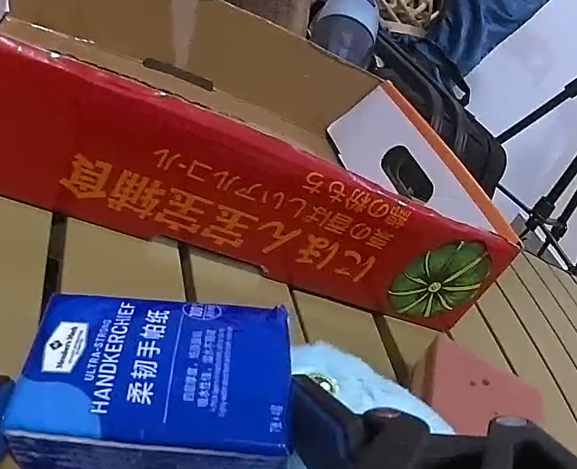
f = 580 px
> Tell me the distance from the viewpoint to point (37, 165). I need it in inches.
8.6 inches from the camera.
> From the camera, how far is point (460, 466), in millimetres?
Estimated at 94 millimetres.
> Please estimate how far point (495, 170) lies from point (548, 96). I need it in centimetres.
It comes to 59.4 centimetres.
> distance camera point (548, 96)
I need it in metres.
Roughly 1.260 metres from the viewpoint.
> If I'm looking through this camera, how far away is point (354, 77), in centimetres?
Approximately 48.2 centimetres.
